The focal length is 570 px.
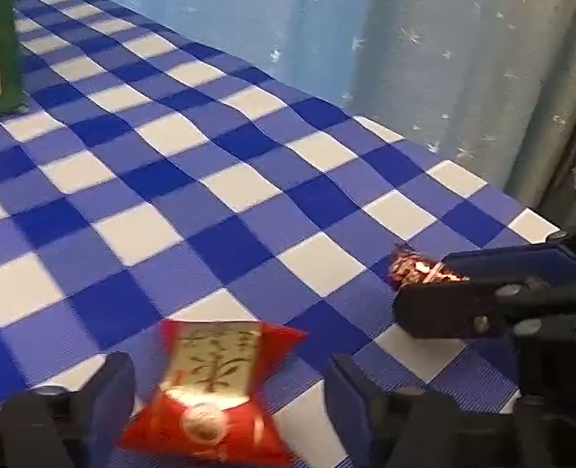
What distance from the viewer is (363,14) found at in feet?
2.750

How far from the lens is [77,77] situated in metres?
0.334

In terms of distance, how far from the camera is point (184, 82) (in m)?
0.340

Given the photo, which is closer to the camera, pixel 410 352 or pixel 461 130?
pixel 410 352

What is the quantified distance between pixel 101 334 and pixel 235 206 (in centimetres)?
9.0

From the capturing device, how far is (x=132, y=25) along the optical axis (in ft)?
1.334

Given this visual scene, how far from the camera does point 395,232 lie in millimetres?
263

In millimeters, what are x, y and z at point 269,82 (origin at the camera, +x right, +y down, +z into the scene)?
(-11, -94, 348)

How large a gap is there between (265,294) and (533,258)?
0.102m

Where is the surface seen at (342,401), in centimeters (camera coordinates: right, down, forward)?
(1.2, 3.6, 11.9)

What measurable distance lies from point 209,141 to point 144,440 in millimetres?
178

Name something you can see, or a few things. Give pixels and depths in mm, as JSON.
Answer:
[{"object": "blue checked tablecloth", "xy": [63, 232], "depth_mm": 227}]

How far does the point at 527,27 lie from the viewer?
2.854 ft

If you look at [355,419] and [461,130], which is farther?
[461,130]

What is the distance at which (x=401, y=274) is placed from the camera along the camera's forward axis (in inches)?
7.71

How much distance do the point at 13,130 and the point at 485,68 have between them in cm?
82.3

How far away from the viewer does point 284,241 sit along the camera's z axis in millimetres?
246

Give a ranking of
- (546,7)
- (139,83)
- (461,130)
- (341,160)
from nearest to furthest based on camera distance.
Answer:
(341,160) → (139,83) → (546,7) → (461,130)
